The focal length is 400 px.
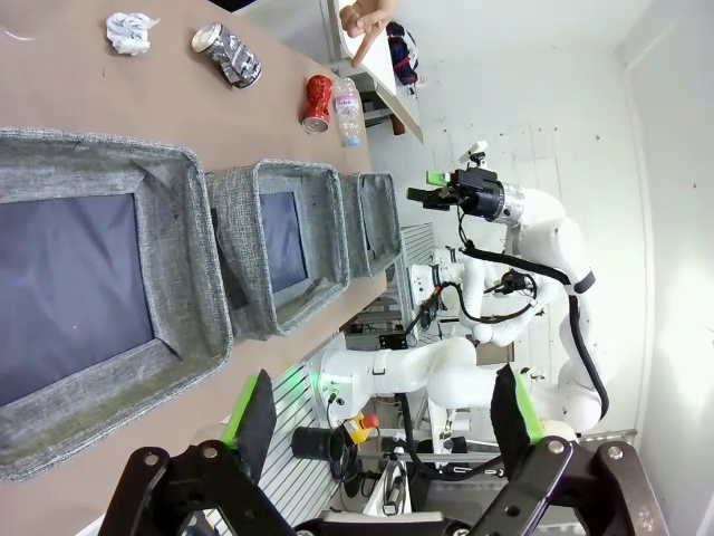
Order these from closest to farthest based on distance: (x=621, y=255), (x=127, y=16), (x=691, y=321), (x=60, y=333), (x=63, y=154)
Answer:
(x=63, y=154), (x=60, y=333), (x=127, y=16), (x=691, y=321), (x=621, y=255)

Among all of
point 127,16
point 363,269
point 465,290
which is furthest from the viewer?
point 465,290

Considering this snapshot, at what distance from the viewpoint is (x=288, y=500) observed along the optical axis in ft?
2.718

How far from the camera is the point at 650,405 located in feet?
10.187

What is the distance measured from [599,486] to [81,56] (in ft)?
1.623

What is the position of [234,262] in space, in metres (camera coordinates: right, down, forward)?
(-0.150, -0.013, 0.465)

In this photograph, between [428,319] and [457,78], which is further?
[457,78]

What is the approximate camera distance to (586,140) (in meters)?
3.068

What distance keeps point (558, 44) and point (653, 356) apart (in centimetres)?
297.9

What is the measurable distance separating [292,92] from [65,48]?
49.8 centimetres

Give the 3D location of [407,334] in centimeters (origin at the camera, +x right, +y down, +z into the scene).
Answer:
(24.6, 32.1, 213.5)

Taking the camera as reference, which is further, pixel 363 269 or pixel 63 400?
pixel 363 269

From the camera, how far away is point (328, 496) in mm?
1004

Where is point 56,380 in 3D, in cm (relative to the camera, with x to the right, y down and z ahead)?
(-26.3, 9.1, 27.0)

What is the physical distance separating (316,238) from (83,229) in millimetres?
456

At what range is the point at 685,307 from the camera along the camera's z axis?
2478 millimetres

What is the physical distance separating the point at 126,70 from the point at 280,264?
37.8cm

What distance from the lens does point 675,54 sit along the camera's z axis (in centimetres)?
191.6

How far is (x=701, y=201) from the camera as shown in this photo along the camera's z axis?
2105mm

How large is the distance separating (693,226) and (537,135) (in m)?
1.576

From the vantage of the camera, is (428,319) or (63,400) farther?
(428,319)

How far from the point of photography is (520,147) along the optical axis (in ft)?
10.814

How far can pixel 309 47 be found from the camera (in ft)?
7.189
